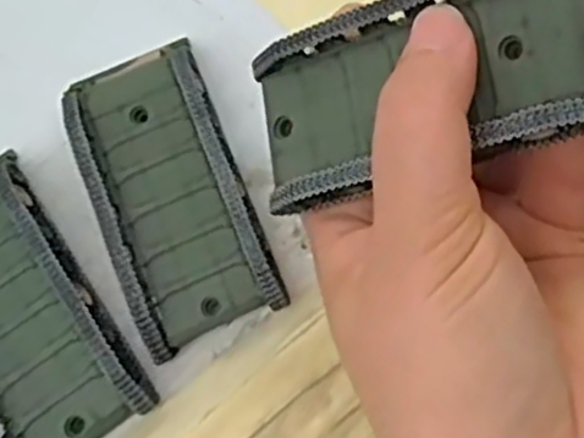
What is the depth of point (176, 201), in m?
0.248
